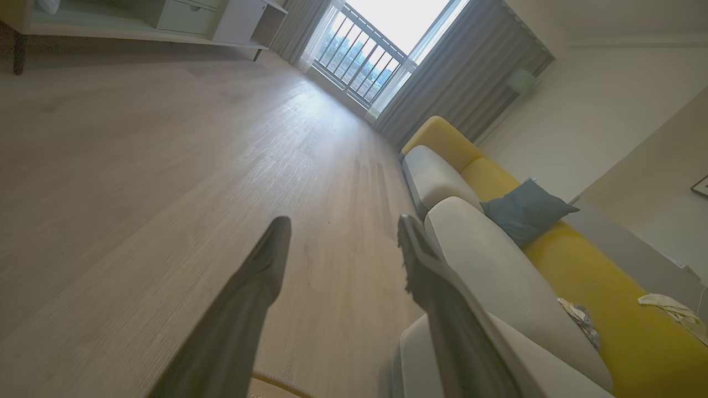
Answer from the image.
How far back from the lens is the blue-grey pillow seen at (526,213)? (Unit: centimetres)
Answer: 176.7 cm
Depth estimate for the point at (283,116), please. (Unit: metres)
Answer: 1.847 m
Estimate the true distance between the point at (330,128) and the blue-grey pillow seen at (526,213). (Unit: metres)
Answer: 1.597 m
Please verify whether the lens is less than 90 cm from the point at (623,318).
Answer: no
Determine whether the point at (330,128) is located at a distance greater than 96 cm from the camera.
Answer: yes
